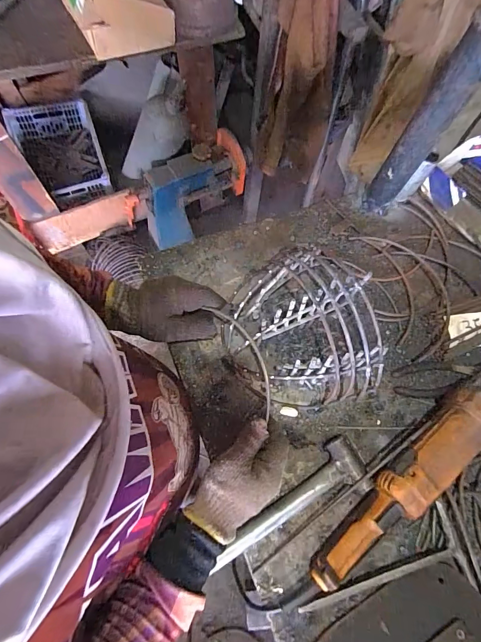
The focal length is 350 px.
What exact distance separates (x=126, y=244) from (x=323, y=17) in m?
1.01

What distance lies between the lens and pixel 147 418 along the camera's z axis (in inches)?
13.58

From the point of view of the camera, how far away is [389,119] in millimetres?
1001

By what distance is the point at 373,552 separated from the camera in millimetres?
446

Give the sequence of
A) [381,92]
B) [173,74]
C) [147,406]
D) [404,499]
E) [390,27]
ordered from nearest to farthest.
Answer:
1. [147,406]
2. [404,499]
3. [390,27]
4. [381,92]
5. [173,74]

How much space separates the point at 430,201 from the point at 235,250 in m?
0.37

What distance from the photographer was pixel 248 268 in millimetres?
570

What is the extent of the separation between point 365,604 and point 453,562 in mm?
122

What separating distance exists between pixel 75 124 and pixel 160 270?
1368mm

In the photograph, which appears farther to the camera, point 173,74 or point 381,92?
point 173,74

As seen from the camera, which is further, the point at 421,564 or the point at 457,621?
the point at 421,564

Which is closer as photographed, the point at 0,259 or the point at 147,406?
the point at 0,259

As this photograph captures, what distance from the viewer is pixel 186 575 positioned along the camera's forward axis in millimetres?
344

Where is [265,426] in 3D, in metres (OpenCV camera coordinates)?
(0.030, 0.123, 0.411)

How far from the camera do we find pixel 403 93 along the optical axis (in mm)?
926

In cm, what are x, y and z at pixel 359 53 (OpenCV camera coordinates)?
(34.3, -76.5, 100.6)

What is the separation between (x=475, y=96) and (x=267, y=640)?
1.66 metres

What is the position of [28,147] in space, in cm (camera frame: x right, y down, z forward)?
(-91.7, -74.8, 155.9)

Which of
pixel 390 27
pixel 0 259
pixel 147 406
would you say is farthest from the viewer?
pixel 390 27

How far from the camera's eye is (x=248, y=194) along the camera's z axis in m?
1.45

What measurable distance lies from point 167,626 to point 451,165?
2.743 feet

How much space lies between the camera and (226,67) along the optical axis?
1344mm

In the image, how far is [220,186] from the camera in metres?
1.33
